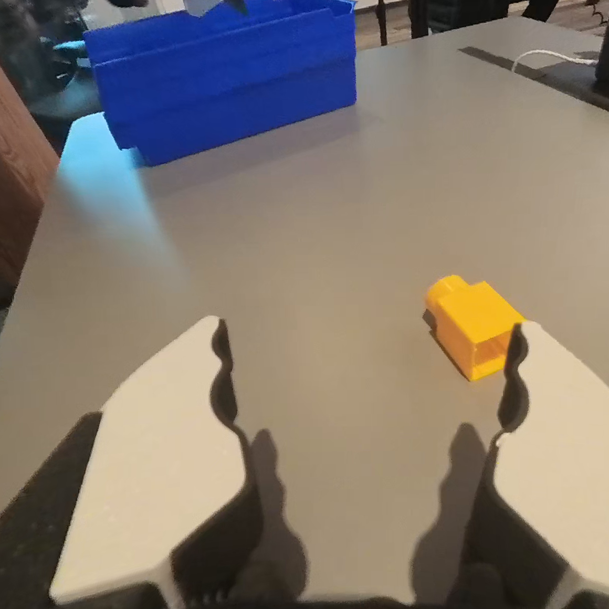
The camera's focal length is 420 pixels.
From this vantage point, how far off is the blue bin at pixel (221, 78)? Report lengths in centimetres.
49.4 cm
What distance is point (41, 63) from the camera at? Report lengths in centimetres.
246.7 cm
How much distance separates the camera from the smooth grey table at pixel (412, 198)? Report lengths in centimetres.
36.9 cm
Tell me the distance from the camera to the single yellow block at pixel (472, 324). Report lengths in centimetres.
20.4 cm
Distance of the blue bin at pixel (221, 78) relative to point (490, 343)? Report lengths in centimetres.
42.6 cm
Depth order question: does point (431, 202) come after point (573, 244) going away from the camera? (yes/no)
yes
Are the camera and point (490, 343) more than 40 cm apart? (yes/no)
no
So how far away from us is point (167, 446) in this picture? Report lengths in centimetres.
8.2 cm
